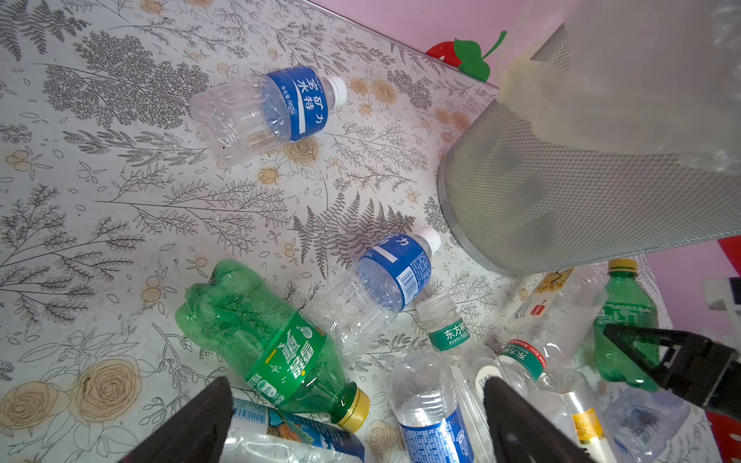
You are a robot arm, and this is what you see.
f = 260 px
**Question:** For someone facing the lens head-on, which arm, right or left, could reach the green bottle @ (235,319) without crossing their body?
**Answer:** Right

**Question:** When packing items in order from the camera's right side to its left side, would the gripper be packed after the blue-labelled bottle @ (256,113)?
**Answer:** No

**Question:** If a curtain were drawn across the photo starting from the right edge, would the blue-labelled bottle @ (256,113) be hidden before the centre is?
**Answer:** No

**Question:** Is nudging the green bottle @ (235,319) to the right in the camera frame the way to close the gap between it and the gripper?
**Answer:** Yes

